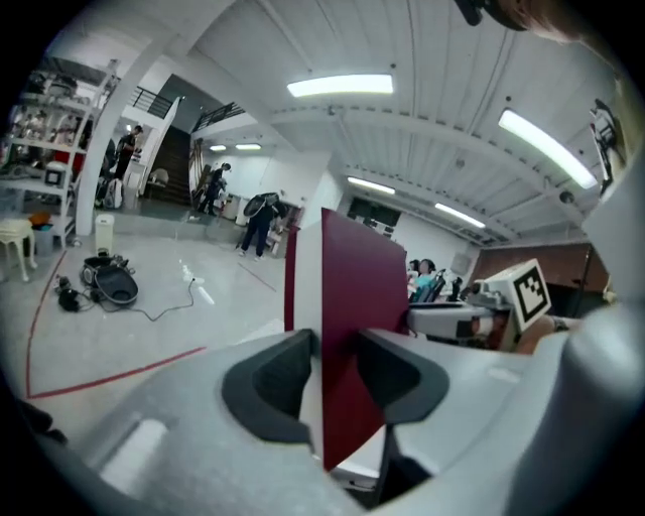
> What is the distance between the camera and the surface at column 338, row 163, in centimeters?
approximately 359.5 centimeters
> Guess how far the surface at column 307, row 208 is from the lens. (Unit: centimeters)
approximately 341.1 centimeters
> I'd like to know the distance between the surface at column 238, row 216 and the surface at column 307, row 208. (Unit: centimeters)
approximately 201.3 centimeters
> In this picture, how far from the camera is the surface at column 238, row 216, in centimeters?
approximately 371.4 centimeters
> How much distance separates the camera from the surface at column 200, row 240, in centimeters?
approximately 231.5 centimeters
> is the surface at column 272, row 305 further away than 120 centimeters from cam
yes
